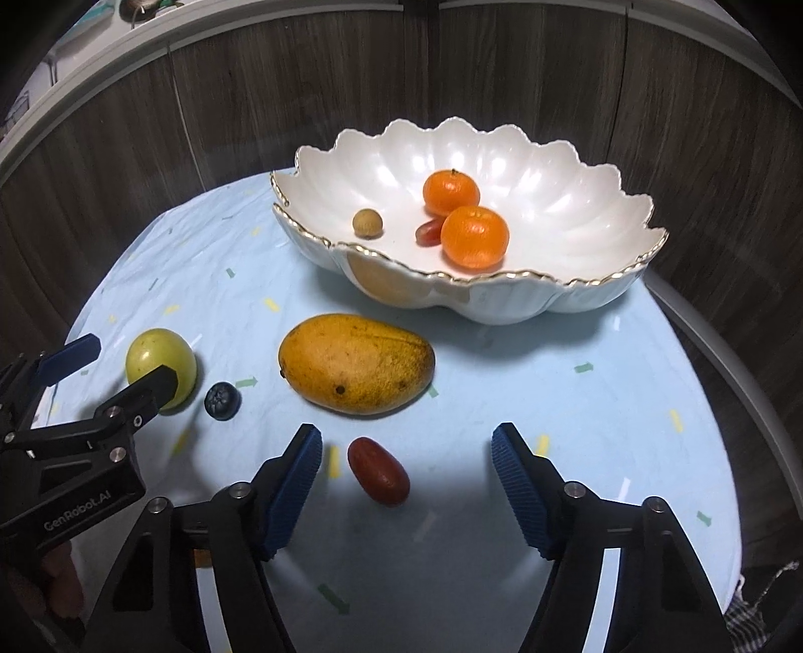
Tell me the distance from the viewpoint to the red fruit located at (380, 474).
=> approx. 11.6 centimeters
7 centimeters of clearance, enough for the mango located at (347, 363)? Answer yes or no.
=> yes
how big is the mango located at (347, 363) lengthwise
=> approx. 7.3 centimeters
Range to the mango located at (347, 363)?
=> approx. 13.0 centimeters
